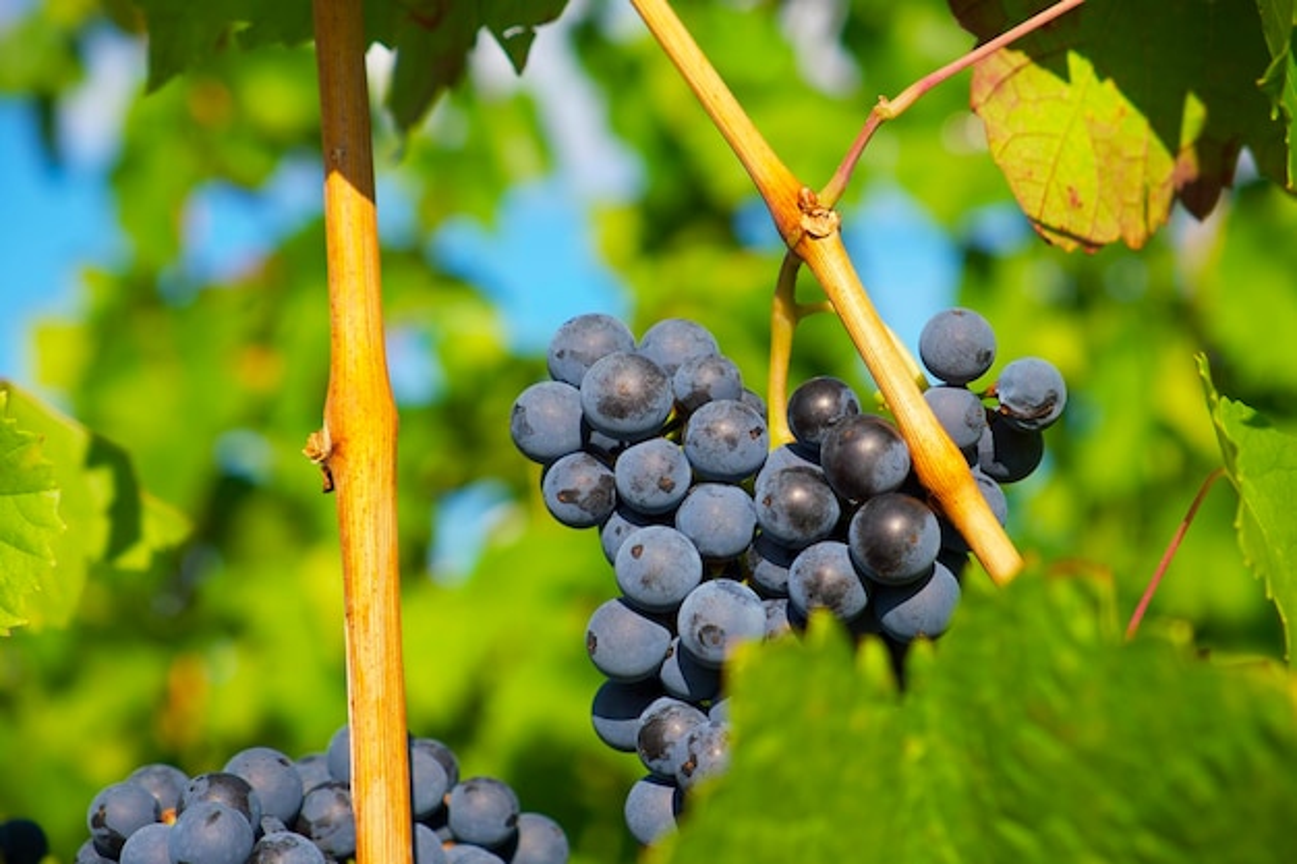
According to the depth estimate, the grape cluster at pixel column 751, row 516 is 40.0 centimeters from the camera.
